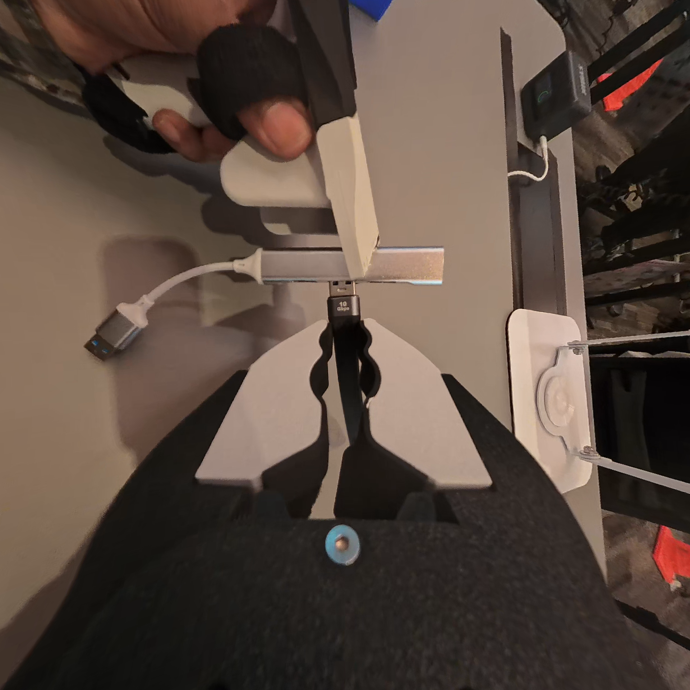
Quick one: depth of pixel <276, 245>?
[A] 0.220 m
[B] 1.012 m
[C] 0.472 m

[A]

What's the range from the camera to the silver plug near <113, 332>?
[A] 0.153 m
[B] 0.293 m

[A]

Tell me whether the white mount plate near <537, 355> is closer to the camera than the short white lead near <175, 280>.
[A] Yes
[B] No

[B]

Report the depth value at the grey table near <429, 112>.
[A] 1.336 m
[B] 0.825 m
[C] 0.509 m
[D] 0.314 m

[D]

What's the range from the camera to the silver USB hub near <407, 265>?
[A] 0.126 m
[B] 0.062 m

[A]

